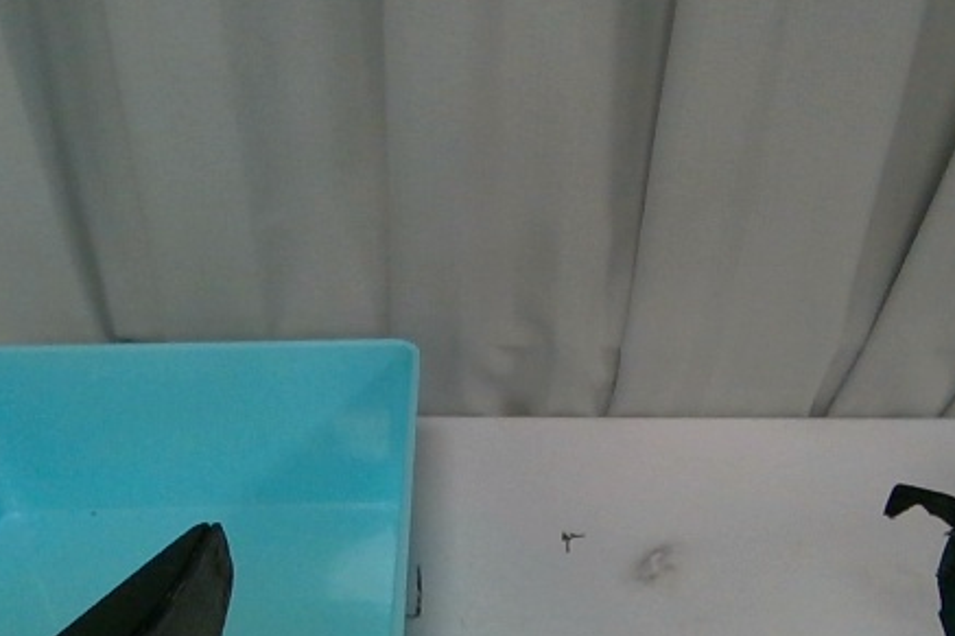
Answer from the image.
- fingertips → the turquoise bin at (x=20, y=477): 450 mm
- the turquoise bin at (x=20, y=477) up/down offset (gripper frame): down by 224 mm
